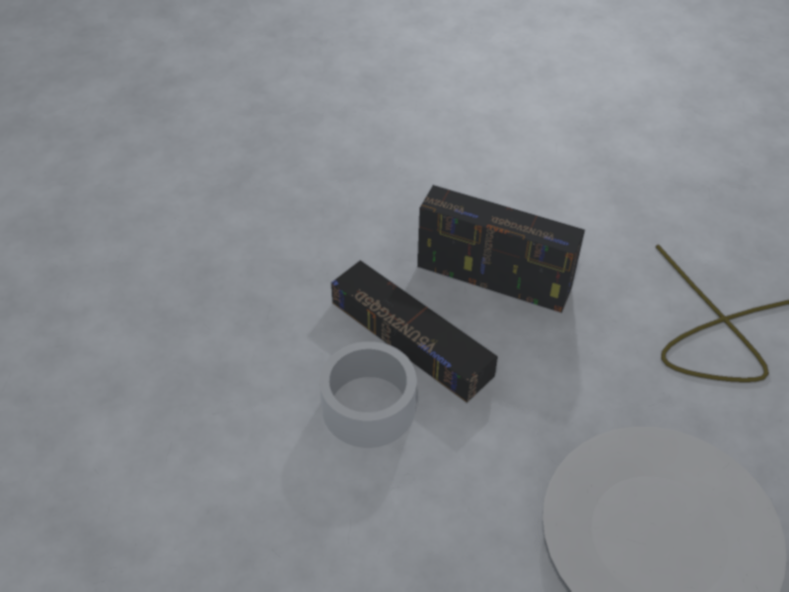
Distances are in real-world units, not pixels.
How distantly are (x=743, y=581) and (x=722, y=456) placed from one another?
122 mm

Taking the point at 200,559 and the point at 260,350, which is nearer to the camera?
the point at 200,559

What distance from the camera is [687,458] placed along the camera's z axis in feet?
3.020

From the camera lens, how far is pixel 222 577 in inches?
33.51

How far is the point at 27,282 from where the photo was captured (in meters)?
1.075

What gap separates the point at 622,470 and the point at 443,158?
1.577 ft

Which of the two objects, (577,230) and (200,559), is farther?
(577,230)

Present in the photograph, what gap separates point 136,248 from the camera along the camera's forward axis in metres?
1.111

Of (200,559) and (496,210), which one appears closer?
(200,559)

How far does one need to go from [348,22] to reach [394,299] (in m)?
0.572

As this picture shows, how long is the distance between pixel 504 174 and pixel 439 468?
431 millimetres

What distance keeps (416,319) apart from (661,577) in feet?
1.129

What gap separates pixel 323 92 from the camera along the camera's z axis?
1.303m

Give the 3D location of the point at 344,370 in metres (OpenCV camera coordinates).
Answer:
(-0.050, 0.075, 0.971)

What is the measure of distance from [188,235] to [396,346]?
0.297 meters

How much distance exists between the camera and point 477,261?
1047mm

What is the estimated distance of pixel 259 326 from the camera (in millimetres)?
1038

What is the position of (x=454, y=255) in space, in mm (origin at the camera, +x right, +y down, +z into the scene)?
(66, -45, 1055)

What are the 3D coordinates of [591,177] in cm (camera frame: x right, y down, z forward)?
(24.6, -14.8, 119.7)

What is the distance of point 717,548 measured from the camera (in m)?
0.869

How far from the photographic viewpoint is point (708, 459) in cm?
91.7
